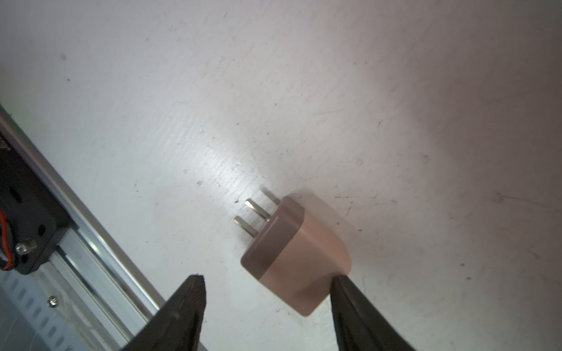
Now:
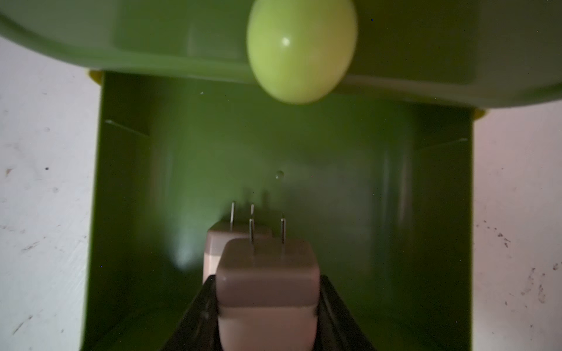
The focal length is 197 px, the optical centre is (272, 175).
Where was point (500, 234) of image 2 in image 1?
out of view
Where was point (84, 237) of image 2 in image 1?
out of view
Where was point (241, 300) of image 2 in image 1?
moved
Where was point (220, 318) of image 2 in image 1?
moved
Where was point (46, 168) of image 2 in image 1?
out of view
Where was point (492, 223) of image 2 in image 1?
out of view
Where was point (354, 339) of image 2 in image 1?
on the gripper
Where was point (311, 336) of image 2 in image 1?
moved
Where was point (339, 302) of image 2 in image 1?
on the gripper
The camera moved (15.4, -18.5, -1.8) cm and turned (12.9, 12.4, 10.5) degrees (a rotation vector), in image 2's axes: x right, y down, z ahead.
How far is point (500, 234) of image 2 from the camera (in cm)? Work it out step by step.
Match in image 1: out of view, so can't triangulate
Depth ≈ 15.3 cm
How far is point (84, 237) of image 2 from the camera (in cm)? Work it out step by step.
Match in image 1: out of view, so can't triangulate
Depth ≈ 14.8 cm
